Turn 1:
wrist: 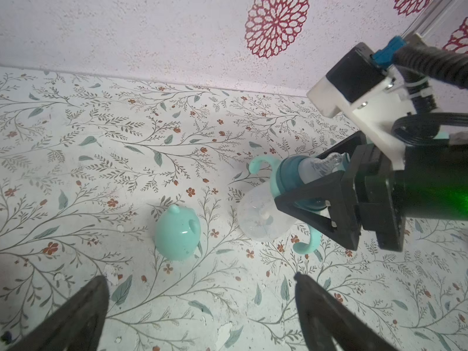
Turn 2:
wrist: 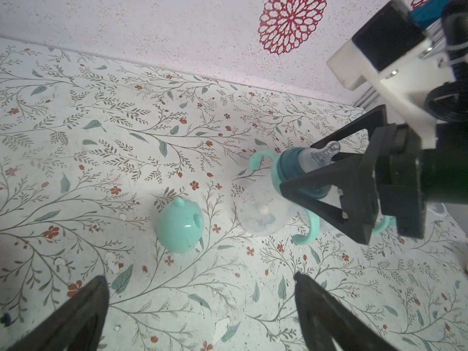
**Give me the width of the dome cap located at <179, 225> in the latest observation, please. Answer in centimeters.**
A grasp on the dome cap located at <179, 225> in the latest observation requires a jaw opening of about 6.2 centimeters.

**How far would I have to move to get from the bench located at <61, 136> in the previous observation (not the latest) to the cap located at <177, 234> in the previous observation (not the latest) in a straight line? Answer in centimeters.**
Measured in 3D, the distance from the bench located at <61, 136> in the previous observation (not the latest) to the cap located at <177, 234> in the previous observation (not the latest) is 27.6 centimeters.

